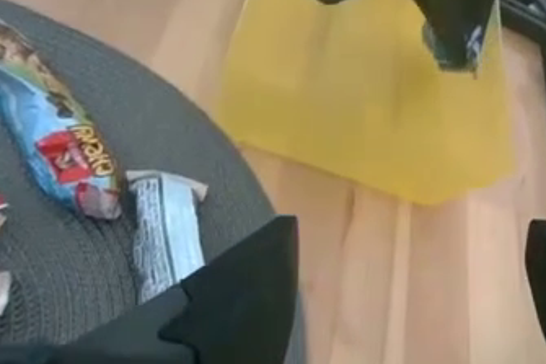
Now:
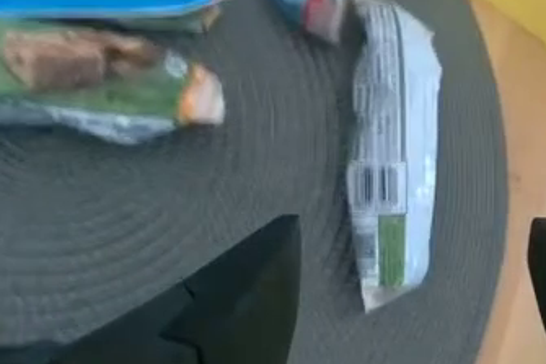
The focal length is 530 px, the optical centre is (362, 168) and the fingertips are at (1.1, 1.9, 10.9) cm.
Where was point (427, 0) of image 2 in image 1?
[196, 159]
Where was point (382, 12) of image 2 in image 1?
[148, 185]
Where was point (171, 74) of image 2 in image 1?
out of view
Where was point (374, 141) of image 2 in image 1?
[151, 291]
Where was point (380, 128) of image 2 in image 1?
[154, 279]
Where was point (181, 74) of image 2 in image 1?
out of view
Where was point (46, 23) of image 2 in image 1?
out of view
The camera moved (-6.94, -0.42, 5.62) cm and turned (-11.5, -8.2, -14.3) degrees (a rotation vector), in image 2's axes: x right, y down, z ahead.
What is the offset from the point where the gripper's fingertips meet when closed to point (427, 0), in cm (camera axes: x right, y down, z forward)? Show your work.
Same point in image 1: (196, 159)
Lens distortion: small
Corrected for the turn = (196, 159) rotated by (11.5, 8.2, 14.3) degrees = (292, 22)
Shift in x = 292 - 427 = -135 px
Pixels from centre = 292 - 362 = -70 px
Depth = (focal length * move right - pixels from centre * move ahead) / shift = (530 * (-6.94) - (-70) * 5.62) / (-135) = (-3678.2 - (-393.4)) / (-135) = -3284.8 / (-135) = 24.3 cm
Right of the camera = (x - centre x) * depth / focal length = (427 - 362) * 24.3 / 530 = 3.0 cm
Down from the camera = (y - centre y) * depth / focal length = (0 - 168) * 24.3 / 530 = -7.7 cm
Offset = (right, down, depth) - fingertips = (3.0, -7.7, 24.3) - (1.1, 1.9, 10.9) = (1.9, -9.6, 13.4) cm
Between the fingers? no
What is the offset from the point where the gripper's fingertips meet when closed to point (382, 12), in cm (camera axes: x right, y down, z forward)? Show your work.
Same point in image 1: (148, 185)
Lens distortion: small
Corrected for the turn = (148, 185) rotated by (11.5, 8.2, 14.3) degrees = (243, 37)
Shift in x = 243 - 382 = -139 px
Pixels from centre = 243 - 362 = -119 px
Depth = (focal length * move right - pixels from centre * move ahead) / shift = (530 * (-6.94) - (-119) * 5.62) / (-139) = (-3678.2 - (-668.78)) / (-139) = -3009.42 / (-139) = 21.7 cm
Right of the camera = (x - centre x) * depth / focal length = (382 - 362) * 21.7 / 530 = 0.8 cm
Down from the camera = (y - centre y) * depth / focal length = (12 - 168) * 21.7 / 530 = -6.4 cm
Offset = (right, down, depth) - fingertips = (0.8, -6.4, 21.7) - (1.1, 1.9, 10.9) = (-0.3, -8.3, 10.8) cm
Between the fingers? no
